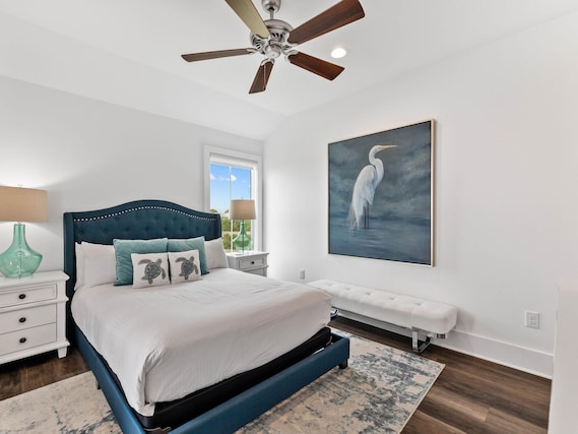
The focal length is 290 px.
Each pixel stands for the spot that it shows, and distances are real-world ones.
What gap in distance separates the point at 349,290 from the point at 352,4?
102 inches

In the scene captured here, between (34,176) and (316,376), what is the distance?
122 inches

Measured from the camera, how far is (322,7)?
213cm

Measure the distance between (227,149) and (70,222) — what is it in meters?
2.19

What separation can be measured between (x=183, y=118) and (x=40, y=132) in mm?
1528

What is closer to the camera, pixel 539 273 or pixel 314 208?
pixel 539 273

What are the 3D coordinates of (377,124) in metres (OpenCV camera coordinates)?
(0.99, -1.05, 3.38)

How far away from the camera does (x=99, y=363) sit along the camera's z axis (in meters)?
1.92

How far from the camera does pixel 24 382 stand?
7.06ft

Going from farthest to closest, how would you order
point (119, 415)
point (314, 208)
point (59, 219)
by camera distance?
point (314, 208) → point (59, 219) → point (119, 415)

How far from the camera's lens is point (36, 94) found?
8.92 ft

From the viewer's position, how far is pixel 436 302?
114 inches

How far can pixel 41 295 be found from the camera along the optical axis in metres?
2.38

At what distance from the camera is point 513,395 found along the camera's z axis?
213 cm

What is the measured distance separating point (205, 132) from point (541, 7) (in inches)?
139

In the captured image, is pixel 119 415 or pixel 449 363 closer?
pixel 119 415

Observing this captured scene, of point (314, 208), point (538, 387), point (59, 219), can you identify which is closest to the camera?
point (538, 387)

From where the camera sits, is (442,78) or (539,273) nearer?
(539,273)

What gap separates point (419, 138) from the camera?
3.01 m

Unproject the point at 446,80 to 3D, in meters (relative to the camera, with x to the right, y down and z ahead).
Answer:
(1.49, -1.29, 2.86)

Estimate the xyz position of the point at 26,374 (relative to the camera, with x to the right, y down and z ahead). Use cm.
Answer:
(-209, 126, 226)

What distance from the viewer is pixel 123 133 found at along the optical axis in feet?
10.8

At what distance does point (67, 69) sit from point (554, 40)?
415 cm
